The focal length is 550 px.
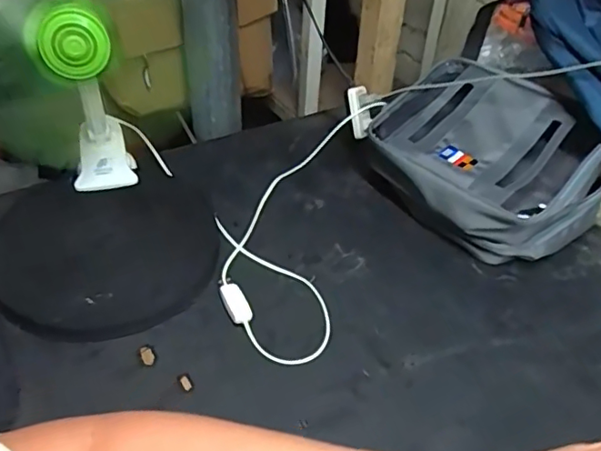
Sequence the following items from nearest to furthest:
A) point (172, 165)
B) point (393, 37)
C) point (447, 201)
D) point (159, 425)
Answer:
point (159, 425), point (447, 201), point (172, 165), point (393, 37)

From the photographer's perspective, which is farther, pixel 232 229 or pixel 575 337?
pixel 232 229

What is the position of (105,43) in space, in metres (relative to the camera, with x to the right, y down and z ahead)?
(-0.217, -0.203, 0.613)

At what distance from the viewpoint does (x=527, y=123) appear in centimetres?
77.1

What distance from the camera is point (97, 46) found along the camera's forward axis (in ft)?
2.01

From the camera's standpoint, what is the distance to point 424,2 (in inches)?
63.48

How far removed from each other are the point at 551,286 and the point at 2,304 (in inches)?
26.32

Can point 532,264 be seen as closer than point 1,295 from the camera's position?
No

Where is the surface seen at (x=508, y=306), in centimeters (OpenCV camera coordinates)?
(25.8, 10.1, 68.9)

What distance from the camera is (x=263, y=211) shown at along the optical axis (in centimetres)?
78.7

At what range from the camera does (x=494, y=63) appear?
864 mm

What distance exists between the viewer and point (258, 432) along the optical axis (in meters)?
0.30

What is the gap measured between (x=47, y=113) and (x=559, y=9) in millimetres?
1198

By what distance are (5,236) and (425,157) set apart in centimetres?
56.0

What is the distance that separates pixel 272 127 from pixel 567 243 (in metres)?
0.50

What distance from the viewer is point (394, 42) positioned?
4.110 feet

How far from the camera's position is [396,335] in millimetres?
638

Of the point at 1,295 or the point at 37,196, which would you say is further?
the point at 37,196

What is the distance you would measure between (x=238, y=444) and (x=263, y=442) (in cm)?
1.4

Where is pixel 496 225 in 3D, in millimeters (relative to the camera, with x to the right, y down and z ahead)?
(243, 1, 690)

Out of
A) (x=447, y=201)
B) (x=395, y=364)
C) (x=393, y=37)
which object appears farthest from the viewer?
(x=393, y=37)

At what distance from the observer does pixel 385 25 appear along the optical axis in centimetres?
121.2

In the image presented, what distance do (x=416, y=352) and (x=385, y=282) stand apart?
0.361 ft
